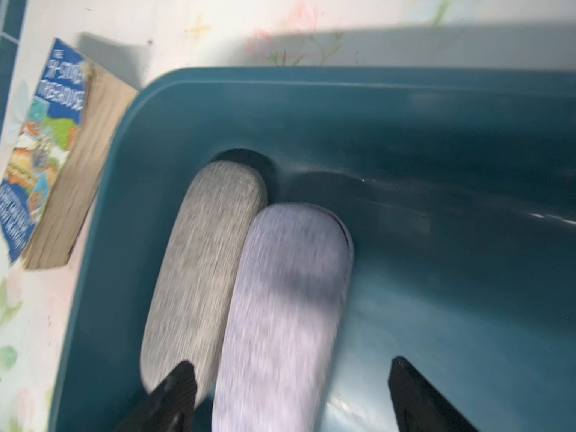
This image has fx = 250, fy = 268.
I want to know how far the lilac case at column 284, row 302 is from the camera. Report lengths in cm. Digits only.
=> 13.3
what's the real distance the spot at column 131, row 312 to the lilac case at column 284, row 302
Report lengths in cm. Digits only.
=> 10.9
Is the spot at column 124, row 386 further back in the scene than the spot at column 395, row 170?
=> Yes.
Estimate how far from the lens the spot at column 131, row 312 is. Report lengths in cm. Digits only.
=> 16.6
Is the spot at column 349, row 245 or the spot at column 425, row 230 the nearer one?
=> spot at column 349, row 245
